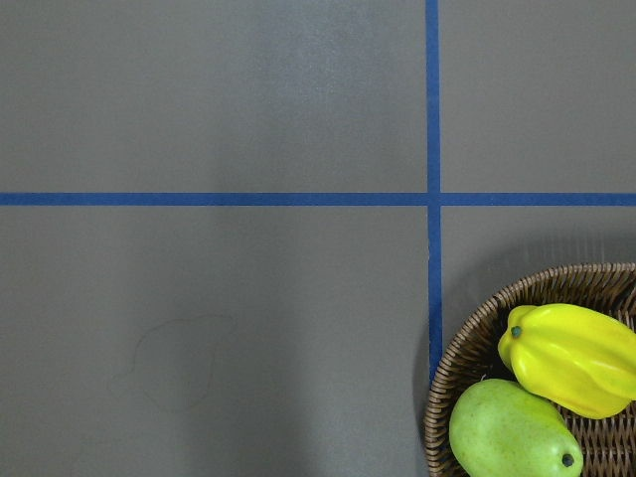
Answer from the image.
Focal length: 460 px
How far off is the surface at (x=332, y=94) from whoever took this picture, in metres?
It's 0.360 metres away.

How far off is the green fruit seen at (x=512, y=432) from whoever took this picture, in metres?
It's 0.278 metres away.

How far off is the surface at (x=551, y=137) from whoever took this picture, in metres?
It's 0.357 metres away.

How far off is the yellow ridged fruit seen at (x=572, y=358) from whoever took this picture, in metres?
It's 0.283 metres away.

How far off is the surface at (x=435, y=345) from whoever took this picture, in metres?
It's 0.348 metres away.

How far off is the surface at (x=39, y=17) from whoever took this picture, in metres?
It's 0.365 metres away.

